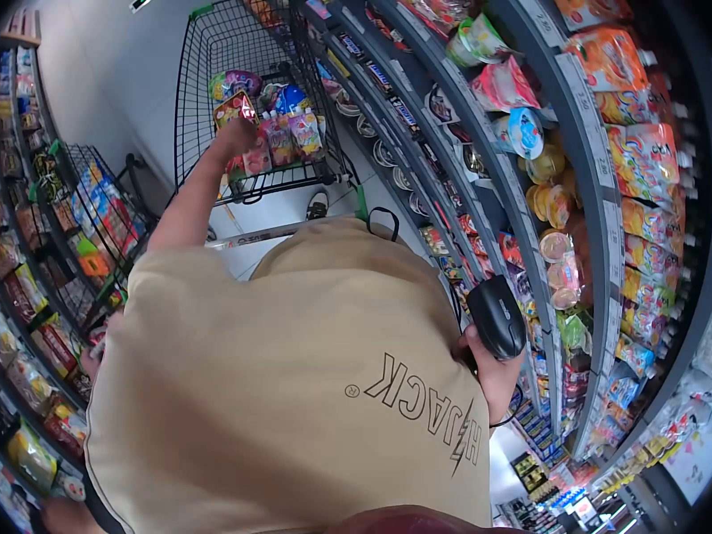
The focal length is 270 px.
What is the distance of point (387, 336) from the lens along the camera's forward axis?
26.3cm

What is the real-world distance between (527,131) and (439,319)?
1.350 feet

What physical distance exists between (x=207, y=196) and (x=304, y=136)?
41.6 centimetres

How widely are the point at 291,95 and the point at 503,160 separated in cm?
63.1

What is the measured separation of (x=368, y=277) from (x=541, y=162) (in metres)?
0.46

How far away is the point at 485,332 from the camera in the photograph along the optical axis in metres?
0.29

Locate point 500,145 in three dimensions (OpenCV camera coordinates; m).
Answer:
(0.304, -0.255, 0.475)

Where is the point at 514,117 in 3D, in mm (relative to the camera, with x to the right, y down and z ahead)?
(302, -281, 396)

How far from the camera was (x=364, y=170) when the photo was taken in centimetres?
147.8

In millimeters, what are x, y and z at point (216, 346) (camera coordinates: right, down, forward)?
(-117, 67, 202)

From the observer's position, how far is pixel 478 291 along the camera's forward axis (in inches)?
11.81

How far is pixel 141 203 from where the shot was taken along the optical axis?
100.2cm

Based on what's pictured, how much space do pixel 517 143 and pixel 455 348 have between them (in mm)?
395

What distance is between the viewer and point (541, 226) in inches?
21.65

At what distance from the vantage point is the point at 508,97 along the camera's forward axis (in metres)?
0.34

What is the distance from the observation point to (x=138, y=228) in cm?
87.3

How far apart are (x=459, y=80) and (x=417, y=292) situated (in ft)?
1.41

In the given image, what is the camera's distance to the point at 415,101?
642 mm
